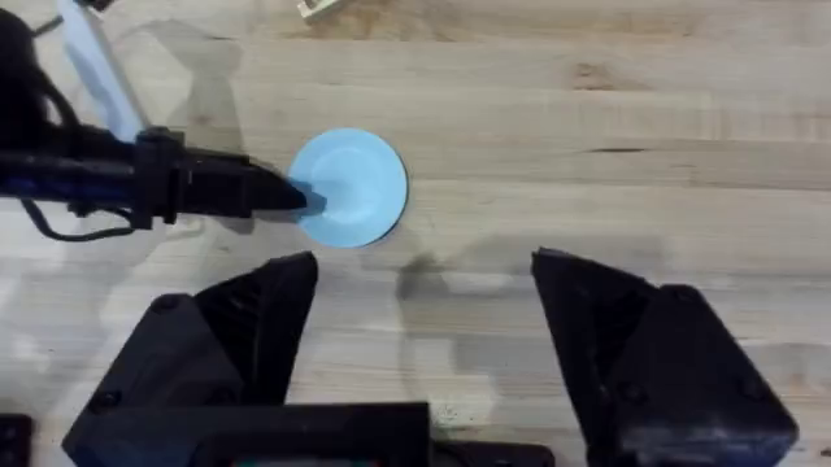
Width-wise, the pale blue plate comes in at 11.7 centimetres.
